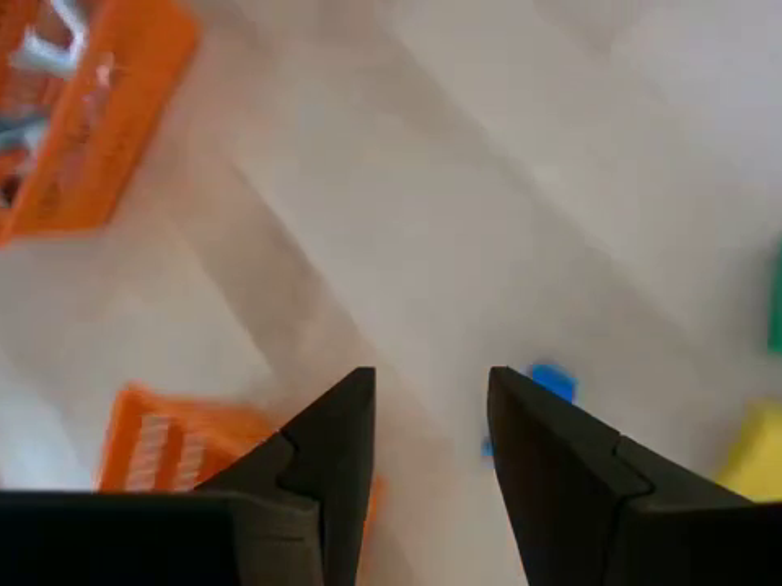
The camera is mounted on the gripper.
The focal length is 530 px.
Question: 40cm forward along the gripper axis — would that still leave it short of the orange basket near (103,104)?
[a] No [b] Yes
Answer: a

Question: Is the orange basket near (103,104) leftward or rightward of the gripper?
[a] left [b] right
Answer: a

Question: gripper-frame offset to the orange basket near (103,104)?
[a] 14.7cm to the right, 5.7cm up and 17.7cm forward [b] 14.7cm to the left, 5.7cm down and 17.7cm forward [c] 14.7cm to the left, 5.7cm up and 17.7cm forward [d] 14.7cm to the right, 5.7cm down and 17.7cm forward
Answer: c

